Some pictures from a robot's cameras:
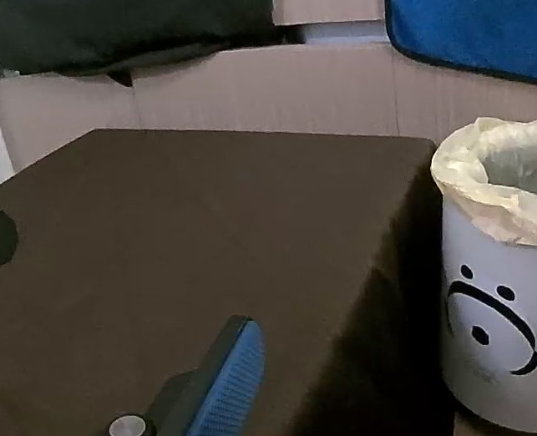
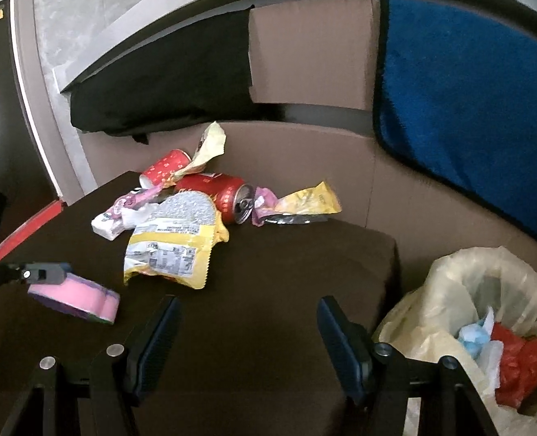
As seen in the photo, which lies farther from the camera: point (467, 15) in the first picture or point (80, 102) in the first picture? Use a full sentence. Between point (80, 102) in the first picture and point (467, 15) in the first picture, the one that lies farther from the camera is point (80, 102) in the first picture.
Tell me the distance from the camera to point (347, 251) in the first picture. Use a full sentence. The camera is separated from point (347, 251) in the first picture by 41.4 centimeters.
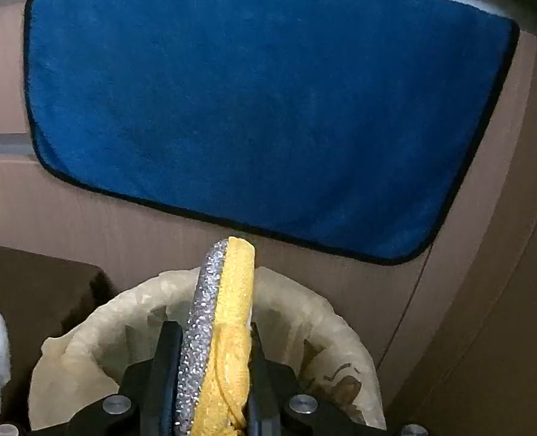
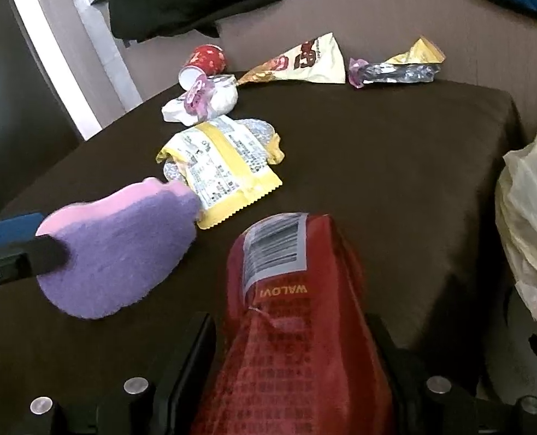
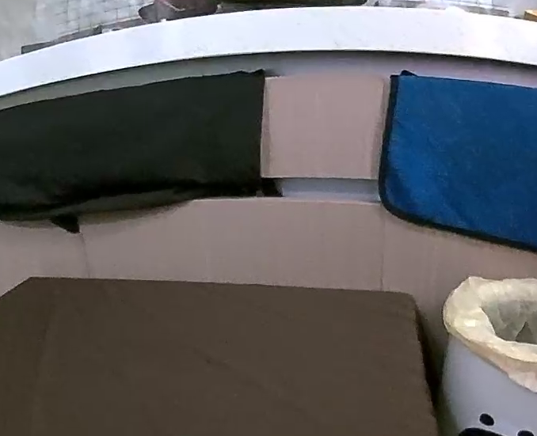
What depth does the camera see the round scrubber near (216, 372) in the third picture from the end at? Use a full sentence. The round scrubber near (216, 372) in the third picture from the end has a depth from the camera of 8.3 centimeters.
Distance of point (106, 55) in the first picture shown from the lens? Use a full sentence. Measured from the camera, point (106, 55) in the first picture shown is 76.1 centimeters away.
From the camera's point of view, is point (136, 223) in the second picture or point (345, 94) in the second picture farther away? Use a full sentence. Checking point (345, 94) in the second picture against point (136, 223) in the second picture, the farther from the camera turns out to be point (136, 223) in the second picture.
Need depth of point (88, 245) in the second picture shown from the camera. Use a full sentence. In camera coordinates, point (88, 245) in the second picture shown has a depth of 30.5 centimeters.
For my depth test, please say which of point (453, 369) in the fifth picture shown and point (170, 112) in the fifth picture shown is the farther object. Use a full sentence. When point (453, 369) in the fifth picture shown and point (170, 112) in the fifth picture shown are compared by camera distance, the farther is point (170, 112) in the fifth picture shown.
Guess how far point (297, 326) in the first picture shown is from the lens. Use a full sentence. The range from the camera to point (297, 326) in the first picture shown is 34.7 centimeters.
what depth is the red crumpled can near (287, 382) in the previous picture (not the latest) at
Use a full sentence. The distance between the lens and the red crumpled can near (287, 382) in the previous picture (not the latest) is 7.0 centimeters.
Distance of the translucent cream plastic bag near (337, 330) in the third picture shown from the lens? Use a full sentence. In camera coordinates, the translucent cream plastic bag near (337, 330) in the third picture shown has a depth of 27.9 centimeters.
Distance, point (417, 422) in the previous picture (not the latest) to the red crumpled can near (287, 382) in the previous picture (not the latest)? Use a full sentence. The actual distance between point (417, 422) in the previous picture (not the latest) and the red crumpled can near (287, 382) in the previous picture (not the latest) is close to 3.3 centimeters.
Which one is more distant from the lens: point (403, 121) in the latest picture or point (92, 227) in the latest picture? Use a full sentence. As for point (403, 121) in the latest picture and point (92, 227) in the latest picture, the farther away is point (92, 227) in the latest picture.
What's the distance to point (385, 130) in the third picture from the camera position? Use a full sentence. The camera's distance to point (385, 130) in the third picture comes out to 24.9 centimeters.
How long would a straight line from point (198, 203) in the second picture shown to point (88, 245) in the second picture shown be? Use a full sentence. A straight line from point (198, 203) in the second picture shown to point (88, 245) in the second picture shown would be 20.1 centimeters long.
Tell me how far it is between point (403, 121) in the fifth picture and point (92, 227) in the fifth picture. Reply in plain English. Straight-line distance, point (403, 121) in the fifth picture to point (92, 227) in the fifth picture: 45.8 centimeters.
